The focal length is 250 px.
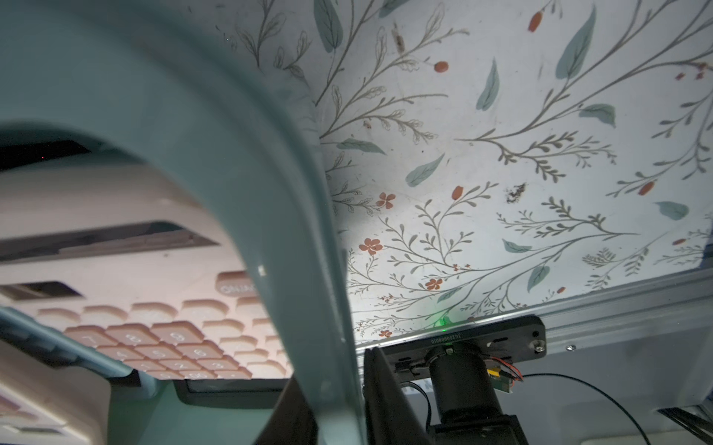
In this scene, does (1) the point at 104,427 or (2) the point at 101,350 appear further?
(1) the point at 104,427

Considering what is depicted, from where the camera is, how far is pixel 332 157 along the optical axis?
0.19 m

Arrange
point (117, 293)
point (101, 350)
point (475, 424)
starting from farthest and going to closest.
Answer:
point (475, 424), point (101, 350), point (117, 293)

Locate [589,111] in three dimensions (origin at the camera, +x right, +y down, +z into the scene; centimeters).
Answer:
(16.4, -6.7, 16.7)

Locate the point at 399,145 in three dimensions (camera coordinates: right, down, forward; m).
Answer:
(0.040, -0.050, 0.185)

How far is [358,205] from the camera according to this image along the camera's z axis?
21.3 cm

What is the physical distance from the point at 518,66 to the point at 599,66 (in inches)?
1.94

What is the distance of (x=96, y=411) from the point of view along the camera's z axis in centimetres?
14.7

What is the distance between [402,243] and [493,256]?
8.6 cm

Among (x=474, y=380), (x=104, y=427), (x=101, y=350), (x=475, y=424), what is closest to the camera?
(x=101, y=350)

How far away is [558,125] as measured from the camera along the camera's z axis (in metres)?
0.17

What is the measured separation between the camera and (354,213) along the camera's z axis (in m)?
0.22

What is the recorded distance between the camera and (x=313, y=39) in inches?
6.00

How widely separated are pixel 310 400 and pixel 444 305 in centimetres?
24.2

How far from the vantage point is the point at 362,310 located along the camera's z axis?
0.926 ft

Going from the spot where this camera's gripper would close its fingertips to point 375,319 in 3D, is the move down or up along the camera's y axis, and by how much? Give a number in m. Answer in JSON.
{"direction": "down", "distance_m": 0.058}

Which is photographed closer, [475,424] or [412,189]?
[412,189]

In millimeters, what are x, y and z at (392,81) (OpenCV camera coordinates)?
(31, -83, 163)

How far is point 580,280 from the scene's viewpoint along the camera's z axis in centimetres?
24.3

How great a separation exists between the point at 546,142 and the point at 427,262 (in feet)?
0.42

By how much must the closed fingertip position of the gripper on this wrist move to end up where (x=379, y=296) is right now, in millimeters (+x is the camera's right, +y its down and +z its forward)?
(36, 28, 173)

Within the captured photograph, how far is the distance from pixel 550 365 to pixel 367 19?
41.0 cm

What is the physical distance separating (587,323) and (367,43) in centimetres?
34.6

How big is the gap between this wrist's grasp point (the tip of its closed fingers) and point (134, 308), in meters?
0.08

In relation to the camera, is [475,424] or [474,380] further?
[474,380]

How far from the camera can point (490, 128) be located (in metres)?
0.18

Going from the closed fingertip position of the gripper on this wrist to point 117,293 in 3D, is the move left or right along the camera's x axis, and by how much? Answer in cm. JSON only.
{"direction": "left", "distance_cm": 8.2}
